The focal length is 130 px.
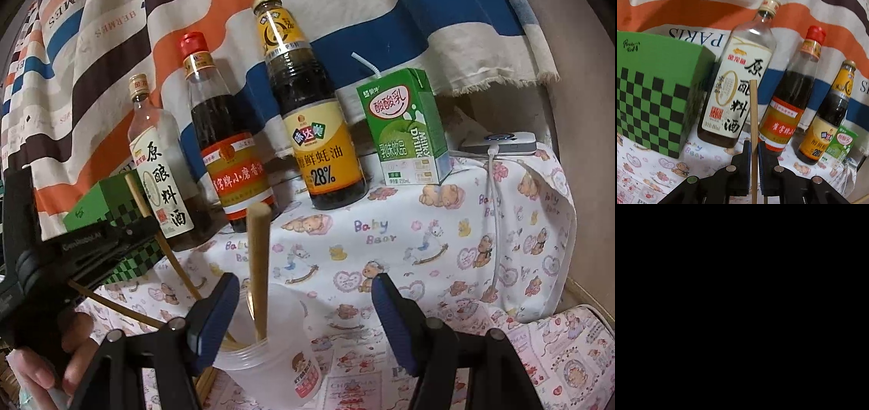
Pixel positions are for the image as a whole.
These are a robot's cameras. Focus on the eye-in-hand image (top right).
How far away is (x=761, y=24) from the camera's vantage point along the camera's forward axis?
0.156 meters

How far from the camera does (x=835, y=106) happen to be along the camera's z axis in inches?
7.65

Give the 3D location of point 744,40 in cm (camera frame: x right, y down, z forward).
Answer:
(0.1, -8.1, 15.0)

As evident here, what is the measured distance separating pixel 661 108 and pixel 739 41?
0.397ft

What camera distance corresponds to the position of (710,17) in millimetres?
202

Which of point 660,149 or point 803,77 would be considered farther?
point 803,77

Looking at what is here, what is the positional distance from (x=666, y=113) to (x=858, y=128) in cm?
41.6

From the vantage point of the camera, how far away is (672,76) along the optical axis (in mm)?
100

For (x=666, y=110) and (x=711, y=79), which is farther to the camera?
(x=711, y=79)

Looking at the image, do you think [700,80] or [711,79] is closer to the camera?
[700,80]

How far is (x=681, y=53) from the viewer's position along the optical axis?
0.096 m

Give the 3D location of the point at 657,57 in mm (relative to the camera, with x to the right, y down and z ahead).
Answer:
(-81, -43, 92)

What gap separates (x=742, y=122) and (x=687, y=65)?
0.115 meters

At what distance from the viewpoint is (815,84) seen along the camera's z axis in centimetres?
22.0

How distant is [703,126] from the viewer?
178 mm

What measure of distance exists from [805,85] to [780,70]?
0.158 feet

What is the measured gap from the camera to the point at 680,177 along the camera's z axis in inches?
6.37
